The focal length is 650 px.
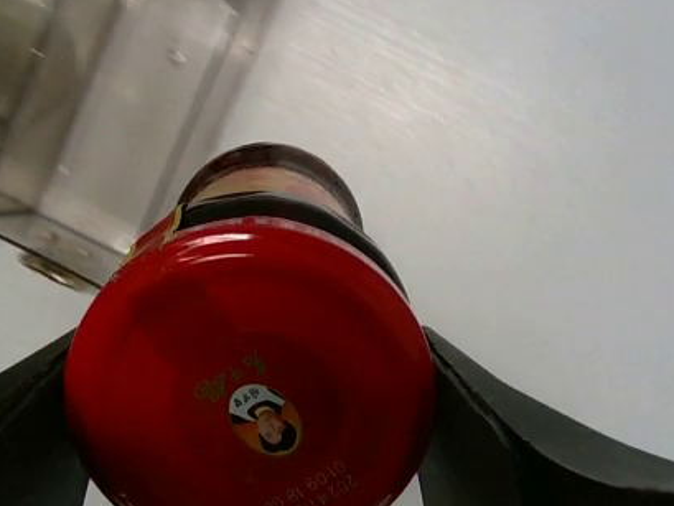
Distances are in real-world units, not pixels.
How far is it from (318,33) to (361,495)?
272 mm

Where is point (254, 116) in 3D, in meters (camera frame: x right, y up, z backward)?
(-0.044, 0.072, -0.342)

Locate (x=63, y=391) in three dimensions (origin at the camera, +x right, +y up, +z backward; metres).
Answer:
(-0.049, -0.025, -0.111)

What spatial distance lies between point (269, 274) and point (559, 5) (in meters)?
0.289

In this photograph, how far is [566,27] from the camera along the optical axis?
13.11 inches

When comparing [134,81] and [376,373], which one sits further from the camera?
[134,81]

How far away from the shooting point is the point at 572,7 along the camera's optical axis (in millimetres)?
332

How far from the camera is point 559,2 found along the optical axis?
0.332 meters

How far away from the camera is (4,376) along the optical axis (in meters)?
0.104

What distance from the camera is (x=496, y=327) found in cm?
34.8

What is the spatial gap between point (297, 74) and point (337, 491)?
0.263m

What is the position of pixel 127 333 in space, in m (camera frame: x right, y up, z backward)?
(-0.034, -0.013, -0.103)

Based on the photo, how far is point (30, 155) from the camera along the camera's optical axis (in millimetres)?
347

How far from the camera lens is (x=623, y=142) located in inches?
13.28

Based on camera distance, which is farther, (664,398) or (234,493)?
(664,398)

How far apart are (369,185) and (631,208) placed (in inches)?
5.25

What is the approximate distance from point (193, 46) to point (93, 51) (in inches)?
2.20

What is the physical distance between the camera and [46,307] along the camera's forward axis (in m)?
0.355

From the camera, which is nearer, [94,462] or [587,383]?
[94,462]

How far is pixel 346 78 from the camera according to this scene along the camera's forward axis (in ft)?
1.111

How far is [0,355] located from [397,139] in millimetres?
256
